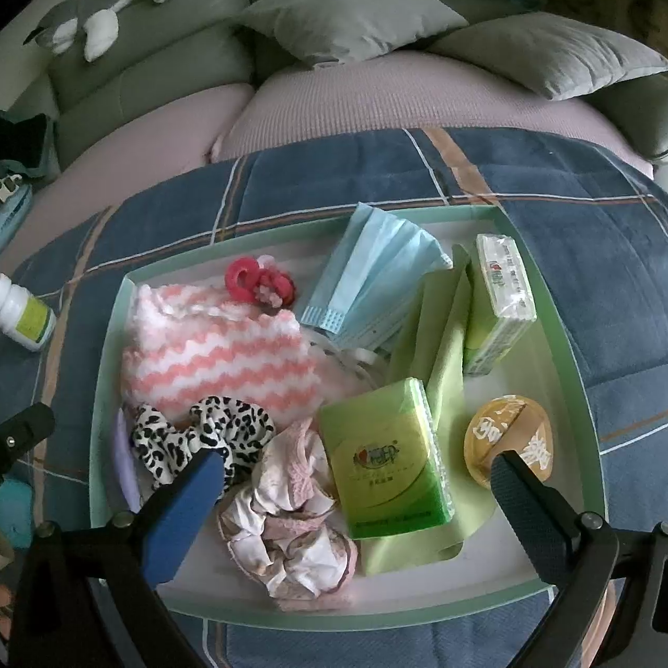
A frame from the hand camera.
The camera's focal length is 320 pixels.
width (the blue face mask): 2.1 in
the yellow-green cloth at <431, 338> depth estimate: 6.0 in
